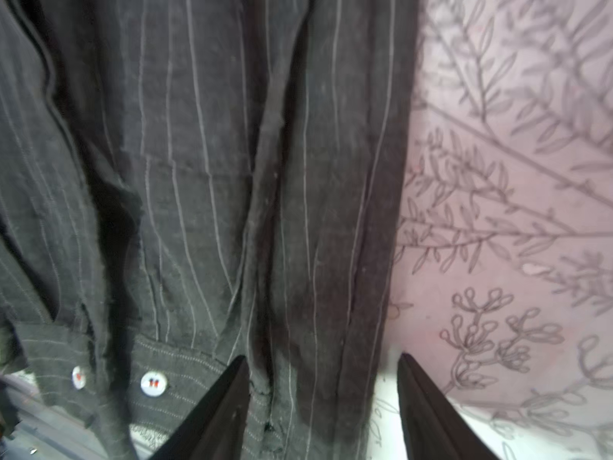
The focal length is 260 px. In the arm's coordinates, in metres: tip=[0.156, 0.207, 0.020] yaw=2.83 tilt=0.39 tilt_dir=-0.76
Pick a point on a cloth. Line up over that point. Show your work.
Cloth: pixel (183, 139)
Where the gripper would land: (326, 357)
Gap right in the picture ≈ -0.044 m
Gap up in the picture ≈ 0.076 m
Picture right, in the arm's axes = (cos(yaw), sin(yaw)) = (cos(2.83), sin(2.83)) = (-0.952, 0.307)
Picture up, in the arm's axes = (-sin(yaw), cos(yaw)) = (-0.307, -0.952)
Move = gap right × picture right + gap up × picture up = -0.044 × (-0.952, 0.307) + 0.076 × (-0.307, -0.952) = (0.019, -0.086) m
Target = tip + move = (0.156, 0.207) + (0.019, -0.086) = (0.175, 0.121) m
Distance to move = √(0.019² + (-0.086)²) = 0.088 m
Already lined up (within 0.02 m)? 0.088 ≥ 0.02, so no
